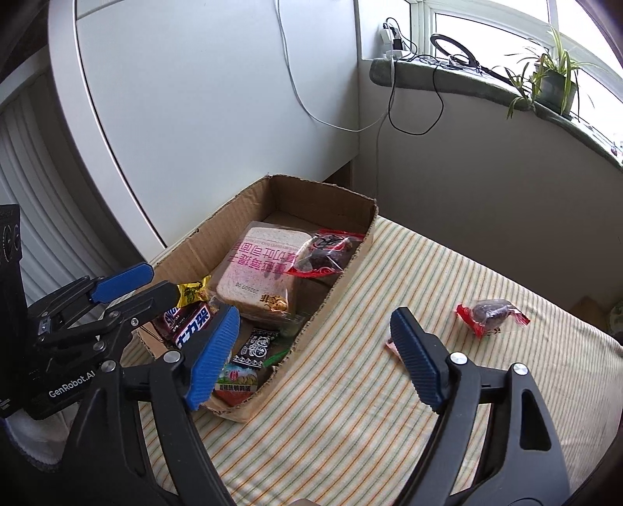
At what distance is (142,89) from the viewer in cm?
19.9

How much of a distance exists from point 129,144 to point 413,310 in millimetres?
400

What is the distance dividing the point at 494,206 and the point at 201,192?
694 millimetres

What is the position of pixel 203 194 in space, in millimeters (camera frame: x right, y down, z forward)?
(-182, -86, 366)

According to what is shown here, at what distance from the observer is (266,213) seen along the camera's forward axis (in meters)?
0.346

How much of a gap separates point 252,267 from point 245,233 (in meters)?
0.055

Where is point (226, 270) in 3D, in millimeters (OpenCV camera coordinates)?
(-88, 25, 231)

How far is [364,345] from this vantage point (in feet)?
0.703

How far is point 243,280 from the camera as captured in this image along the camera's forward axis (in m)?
0.222

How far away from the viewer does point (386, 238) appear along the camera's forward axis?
0.995 feet

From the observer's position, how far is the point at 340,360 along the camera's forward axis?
0.206 metres

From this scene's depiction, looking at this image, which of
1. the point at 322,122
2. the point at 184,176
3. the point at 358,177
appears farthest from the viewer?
the point at 358,177

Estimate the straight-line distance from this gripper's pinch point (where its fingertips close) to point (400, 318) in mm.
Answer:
48

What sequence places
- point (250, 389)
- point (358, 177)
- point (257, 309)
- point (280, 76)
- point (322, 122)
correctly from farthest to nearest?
point (358, 177), point (322, 122), point (280, 76), point (257, 309), point (250, 389)

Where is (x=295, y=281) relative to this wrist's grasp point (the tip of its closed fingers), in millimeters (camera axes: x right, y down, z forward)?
(-18, -3, 97)

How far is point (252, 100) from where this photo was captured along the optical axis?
0.353 m

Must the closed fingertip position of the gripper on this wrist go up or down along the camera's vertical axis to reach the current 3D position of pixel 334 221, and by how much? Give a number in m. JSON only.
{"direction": "up", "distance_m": 0.068}

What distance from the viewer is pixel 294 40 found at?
340 millimetres

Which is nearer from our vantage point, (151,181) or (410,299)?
(410,299)

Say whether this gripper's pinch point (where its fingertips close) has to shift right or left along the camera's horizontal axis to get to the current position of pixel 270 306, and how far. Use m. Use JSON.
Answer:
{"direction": "left", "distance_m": 0.038}

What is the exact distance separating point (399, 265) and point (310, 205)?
0.139m

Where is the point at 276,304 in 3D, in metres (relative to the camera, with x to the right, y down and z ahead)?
(-0.032, 0.051, 0.204)

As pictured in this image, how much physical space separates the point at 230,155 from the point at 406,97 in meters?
0.466

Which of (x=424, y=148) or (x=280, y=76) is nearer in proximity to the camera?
(x=280, y=76)

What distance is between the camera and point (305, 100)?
0.449 metres
